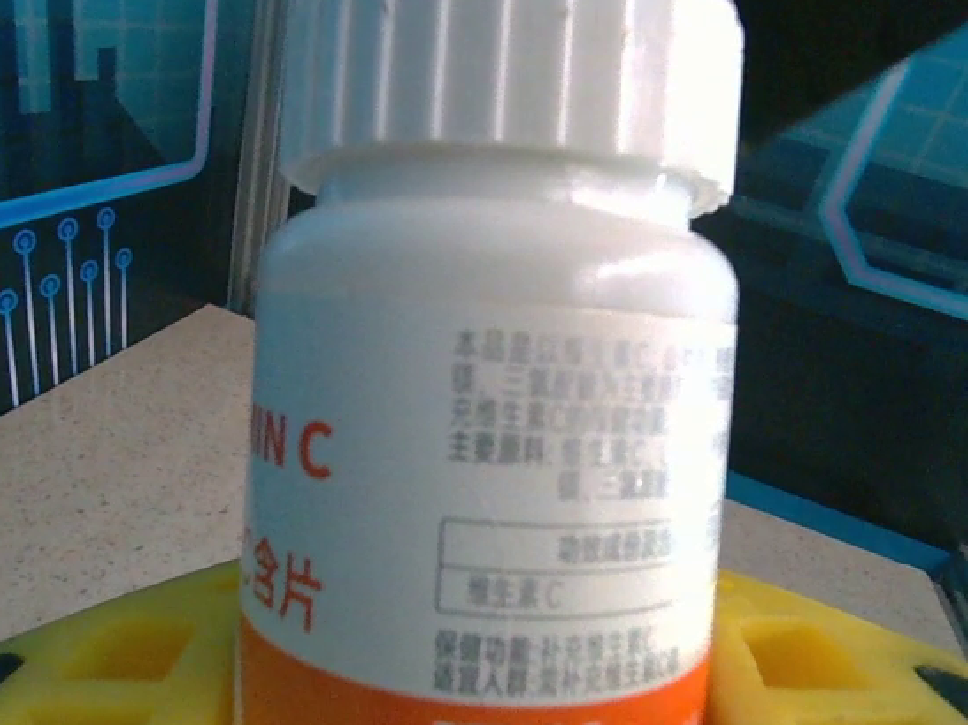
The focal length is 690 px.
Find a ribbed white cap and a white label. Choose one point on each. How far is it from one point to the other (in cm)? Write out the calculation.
Ribbed white cap: pixel (563, 41), depth: about 4.8 cm
White label: pixel (484, 496), depth: about 4.7 cm
Offset across the image: about 3.2 cm
Depth offset = 4.8 - 4.7 = 0.1 cm
Distance = sqrt(offset across the image^2 + depth offset^2) = sqrt(3.2^2 + 0.1^2) = 3.2 cm
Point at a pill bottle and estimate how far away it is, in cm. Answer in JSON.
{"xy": [496, 310], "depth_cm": 4.6}
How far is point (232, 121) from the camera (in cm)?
63.5
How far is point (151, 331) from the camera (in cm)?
62.7
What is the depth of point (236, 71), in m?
0.61
